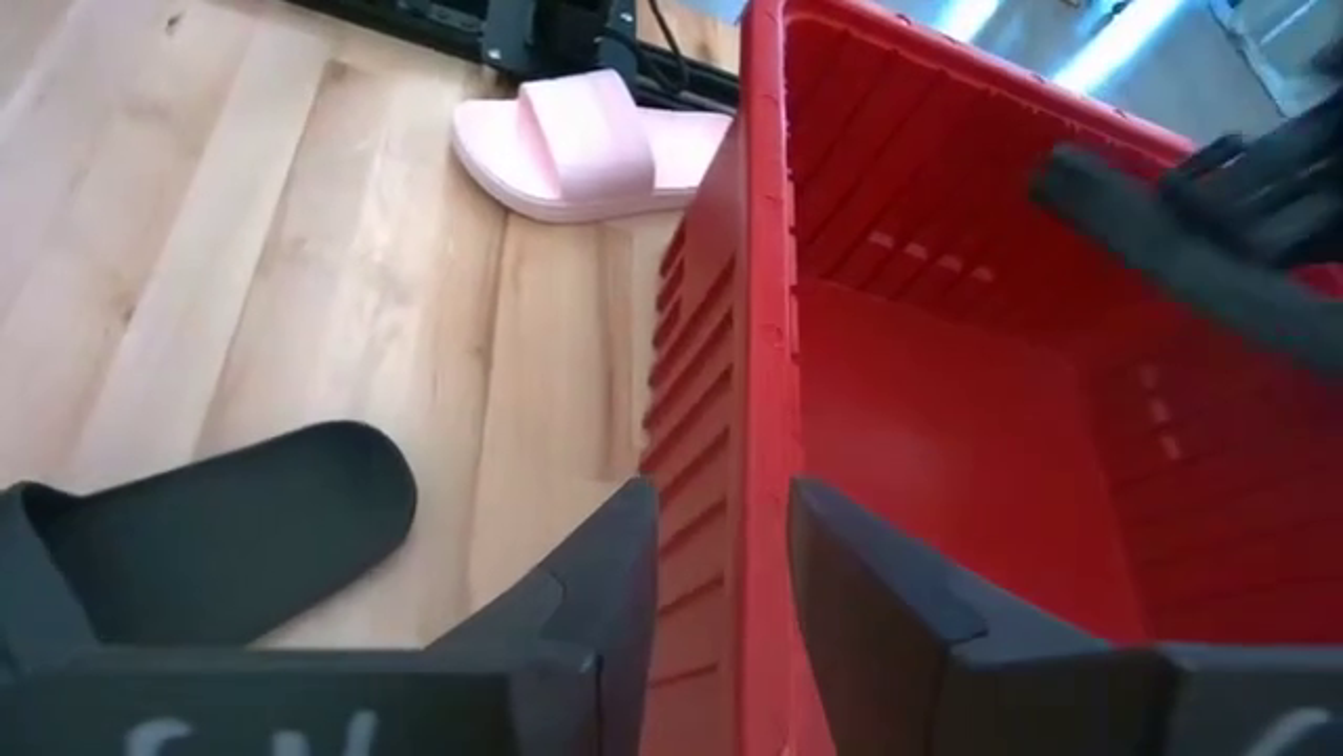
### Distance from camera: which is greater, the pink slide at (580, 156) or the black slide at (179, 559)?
The pink slide.

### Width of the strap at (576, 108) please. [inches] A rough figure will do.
3 in.

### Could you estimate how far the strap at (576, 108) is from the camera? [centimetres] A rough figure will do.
47 cm.

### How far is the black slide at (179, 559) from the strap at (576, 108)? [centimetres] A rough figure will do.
35 cm.

